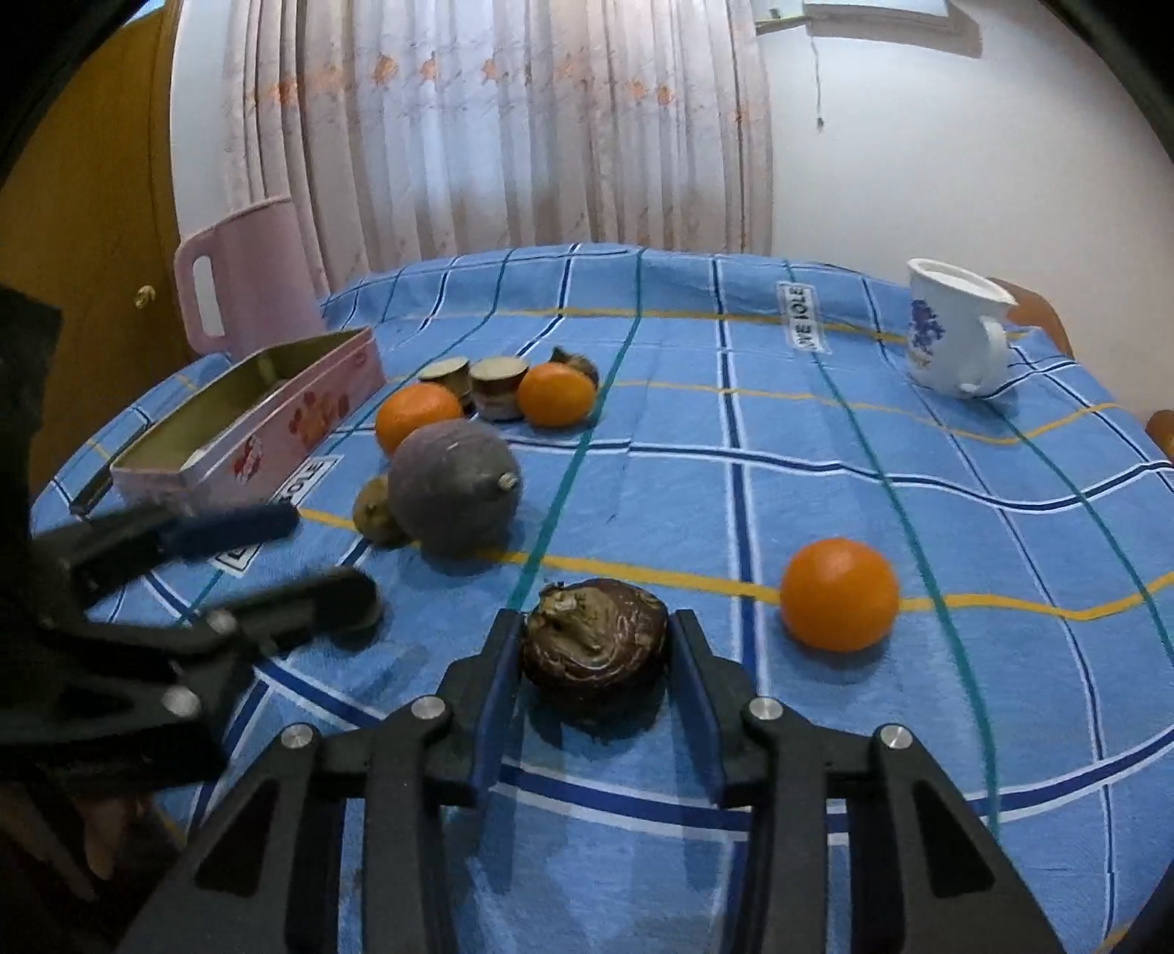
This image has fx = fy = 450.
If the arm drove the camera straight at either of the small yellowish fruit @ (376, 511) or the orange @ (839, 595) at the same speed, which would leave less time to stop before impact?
the orange
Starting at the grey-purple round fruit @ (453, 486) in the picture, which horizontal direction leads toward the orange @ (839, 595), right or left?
right
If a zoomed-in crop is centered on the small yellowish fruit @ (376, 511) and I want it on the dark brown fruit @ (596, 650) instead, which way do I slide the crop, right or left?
right
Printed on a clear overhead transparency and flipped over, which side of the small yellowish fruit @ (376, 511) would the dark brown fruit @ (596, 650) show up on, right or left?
left
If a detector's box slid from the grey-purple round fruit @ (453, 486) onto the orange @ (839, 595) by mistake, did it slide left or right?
right
